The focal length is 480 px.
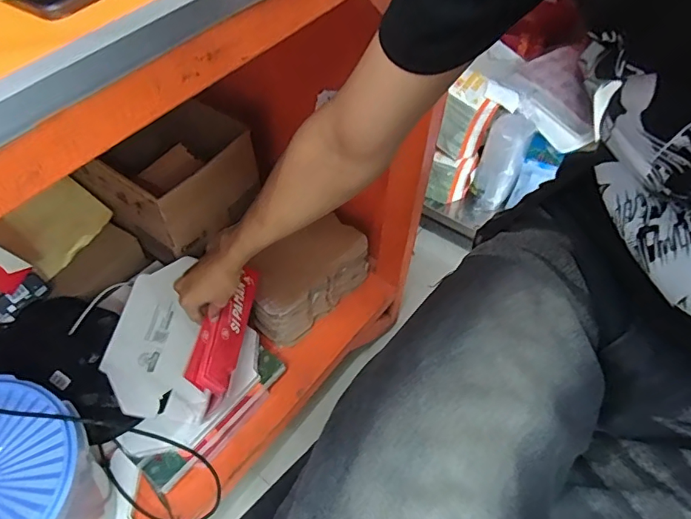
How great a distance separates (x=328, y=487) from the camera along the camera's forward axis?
0.217m

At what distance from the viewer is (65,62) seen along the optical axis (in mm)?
242

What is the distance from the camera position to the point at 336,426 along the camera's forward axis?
0.858ft

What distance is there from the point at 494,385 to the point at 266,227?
13.29 inches

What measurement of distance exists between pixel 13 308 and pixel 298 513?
796 millimetres

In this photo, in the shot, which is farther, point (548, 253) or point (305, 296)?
point (305, 296)

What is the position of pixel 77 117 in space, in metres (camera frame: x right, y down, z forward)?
(-0.145, -0.076, 0.257)

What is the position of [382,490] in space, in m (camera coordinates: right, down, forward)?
(0.016, 0.103, 0.206)

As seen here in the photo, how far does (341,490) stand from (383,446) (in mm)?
29

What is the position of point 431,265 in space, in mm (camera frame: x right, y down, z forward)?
(229, 21, 1304)

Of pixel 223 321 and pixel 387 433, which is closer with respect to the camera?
pixel 387 433

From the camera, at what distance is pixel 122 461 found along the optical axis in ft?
2.387

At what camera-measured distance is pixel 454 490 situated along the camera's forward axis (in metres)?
0.217

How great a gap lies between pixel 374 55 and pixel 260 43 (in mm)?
85

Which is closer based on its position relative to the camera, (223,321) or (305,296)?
(223,321)

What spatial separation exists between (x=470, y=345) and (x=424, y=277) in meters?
1.038

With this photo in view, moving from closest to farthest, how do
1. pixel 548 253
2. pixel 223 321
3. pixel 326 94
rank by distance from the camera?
pixel 548 253 < pixel 223 321 < pixel 326 94

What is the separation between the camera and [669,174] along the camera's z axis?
0.921ft

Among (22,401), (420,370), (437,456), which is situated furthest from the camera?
(22,401)

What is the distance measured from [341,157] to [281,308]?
43.1 centimetres

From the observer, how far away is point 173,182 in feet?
2.588

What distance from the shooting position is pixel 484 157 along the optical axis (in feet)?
3.787

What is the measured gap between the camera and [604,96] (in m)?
0.933
